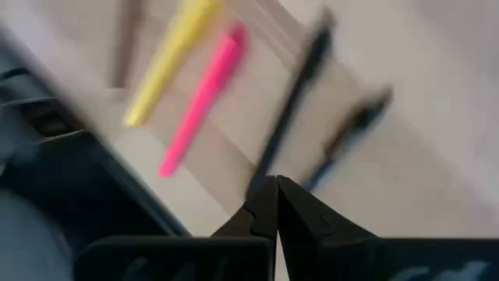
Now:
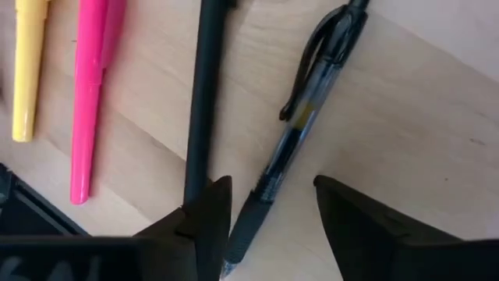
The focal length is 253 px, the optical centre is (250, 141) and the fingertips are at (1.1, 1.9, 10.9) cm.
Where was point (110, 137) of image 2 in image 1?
[198, 137]
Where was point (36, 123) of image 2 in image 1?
[148, 116]
